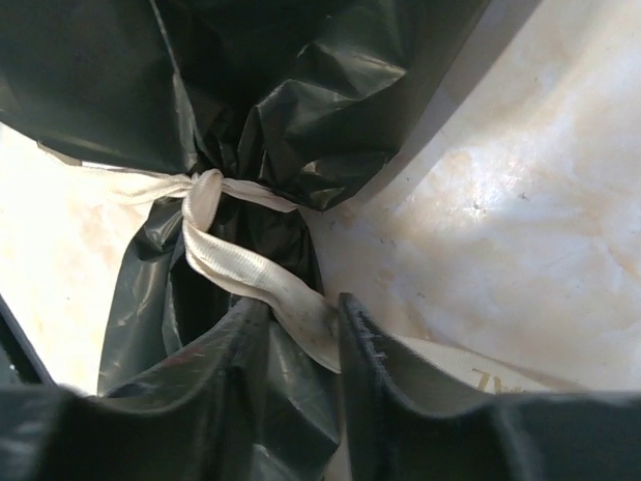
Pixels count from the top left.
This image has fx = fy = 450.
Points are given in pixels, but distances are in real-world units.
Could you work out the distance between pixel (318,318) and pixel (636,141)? 108 mm
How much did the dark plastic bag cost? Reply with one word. Unknown
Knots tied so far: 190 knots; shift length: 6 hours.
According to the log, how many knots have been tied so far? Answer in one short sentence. So far, 190 knots have been tied.
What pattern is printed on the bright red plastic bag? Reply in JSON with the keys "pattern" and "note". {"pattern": null, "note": "There is no bright red bag; the plastic in view is dark, near black, and looks plain."}
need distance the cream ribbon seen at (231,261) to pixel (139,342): 55 mm
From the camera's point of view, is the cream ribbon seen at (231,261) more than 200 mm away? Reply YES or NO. NO
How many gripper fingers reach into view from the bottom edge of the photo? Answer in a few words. Two gripper fingers.
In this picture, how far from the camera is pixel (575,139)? 139 mm
